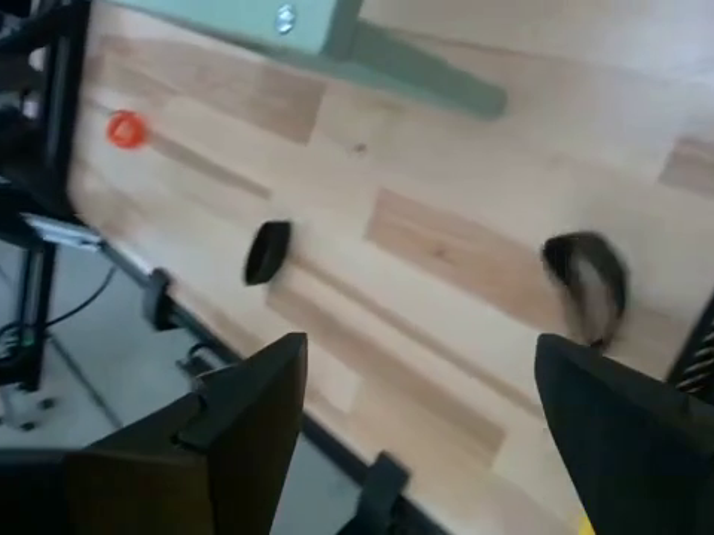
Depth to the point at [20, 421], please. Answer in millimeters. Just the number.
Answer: 3103
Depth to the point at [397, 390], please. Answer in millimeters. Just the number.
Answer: 317
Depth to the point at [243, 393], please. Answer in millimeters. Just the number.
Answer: 76
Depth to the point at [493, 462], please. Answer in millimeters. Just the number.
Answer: 275
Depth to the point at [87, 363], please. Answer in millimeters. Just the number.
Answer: 2647
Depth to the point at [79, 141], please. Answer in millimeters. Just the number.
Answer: 610
